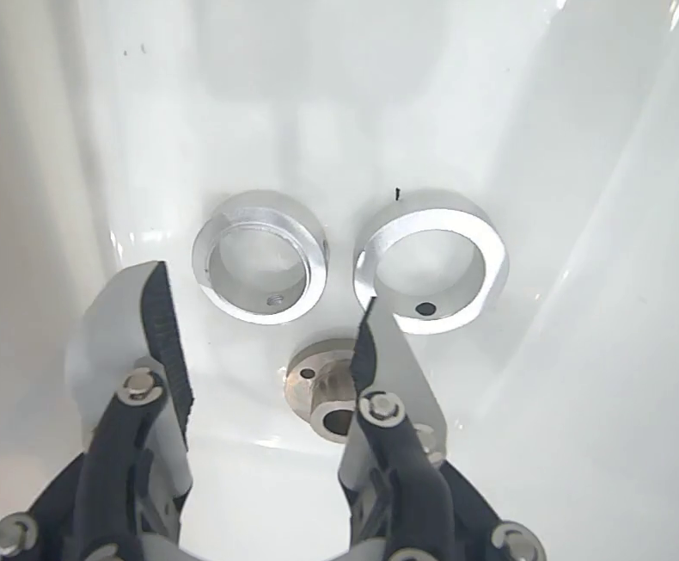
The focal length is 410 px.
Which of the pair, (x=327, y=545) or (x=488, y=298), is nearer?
(x=488, y=298)

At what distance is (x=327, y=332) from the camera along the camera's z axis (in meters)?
0.179

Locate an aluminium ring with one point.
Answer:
(261,268)

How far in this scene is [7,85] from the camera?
108 mm

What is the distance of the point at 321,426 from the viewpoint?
17.8 cm

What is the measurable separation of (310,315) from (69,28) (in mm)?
131

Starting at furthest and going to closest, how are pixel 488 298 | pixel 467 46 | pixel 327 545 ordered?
pixel 327 545 → pixel 488 298 → pixel 467 46

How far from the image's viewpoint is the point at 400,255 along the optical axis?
158 millimetres

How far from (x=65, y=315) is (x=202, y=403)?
0.087 meters

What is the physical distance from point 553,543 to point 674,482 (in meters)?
0.083

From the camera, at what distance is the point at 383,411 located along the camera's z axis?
0.090m

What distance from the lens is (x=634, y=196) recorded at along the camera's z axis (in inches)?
5.84

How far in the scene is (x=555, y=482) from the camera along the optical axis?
0.235 metres

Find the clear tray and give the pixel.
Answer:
[627, 107]

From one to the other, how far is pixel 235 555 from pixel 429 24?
357 millimetres

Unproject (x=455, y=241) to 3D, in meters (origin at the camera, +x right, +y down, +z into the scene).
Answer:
(0.041, -0.014, 0.156)

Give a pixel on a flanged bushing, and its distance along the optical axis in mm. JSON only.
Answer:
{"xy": [318, 388], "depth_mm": 178}

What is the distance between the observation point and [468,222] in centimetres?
13.5

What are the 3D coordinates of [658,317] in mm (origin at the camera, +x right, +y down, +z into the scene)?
(122, 14, 175)

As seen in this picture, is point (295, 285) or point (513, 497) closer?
point (295, 285)
